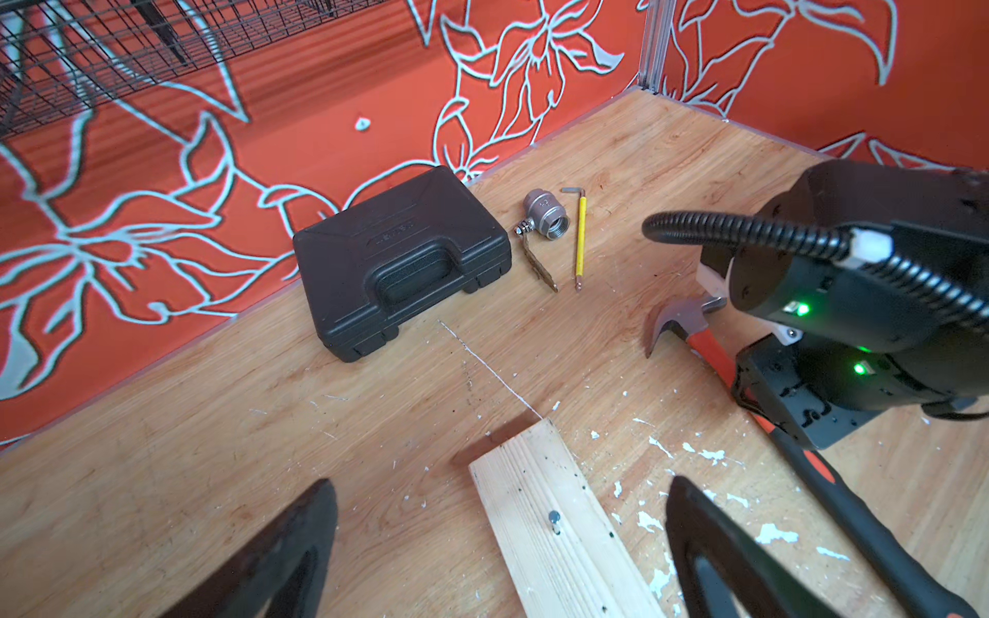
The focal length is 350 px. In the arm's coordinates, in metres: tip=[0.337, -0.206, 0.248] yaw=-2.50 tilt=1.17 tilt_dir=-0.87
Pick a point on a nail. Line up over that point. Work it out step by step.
Nail: at (555, 518)
Spot straight below the gripper: (539, 564)
Gap right in the picture ≈ 0.013 m
Gap up in the picture ≈ 0.021 m
Picture right, in the arm's axes = (cos(yaw), sin(yaw)) = (cos(-2.50), sin(-2.50)) = (-0.801, -0.598)
Picture up, in the arm's axes = (-sin(yaw), cos(yaw)) = (0.598, -0.801)
Move = gap right × picture right + gap up × picture up = 0.013 × (-0.801, -0.598) + 0.021 × (0.598, -0.801) = (0.002, -0.025) m
New position = tip + move = (0.337, -0.206) + (0.002, -0.025) = (0.339, -0.231) m
Length of the move = √(0.002² + (-0.025)²) = 0.025 m
Lined up before the move (within 0.02 m)? 0.025 ≥ 0.02, so no
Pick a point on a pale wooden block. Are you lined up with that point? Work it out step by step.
Pale wooden block: at (534, 482)
Spot straight below the gripper: (539, 564)
Gap right in the picture ≈ -0.001 m
Gap up in the picture ≈ 0.049 m
Picture right, in the arm's axes = (cos(yaw), sin(yaw)) = (cos(-2.50), sin(-2.50)) = (-0.801, -0.598)
Picture up, in the arm's axes = (-sin(yaw), cos(yaw)) = (0.598, -0.801)
Move = gap right × picture right + gap up × picture up = -0.001 × (-0.801, -0.598) + 0.049 × (0.598, -0.801) = (0.030, -0.039) m
New position = tip + move = (0.337, -0.206) + (0.030, -0.039) = (0.367, -0.245) m
Length of the move = √(0.030² + (-0.039)²) = 0.049 m
Lined up (within 0.02 m)? 0.049 ≥ 0.02, so no
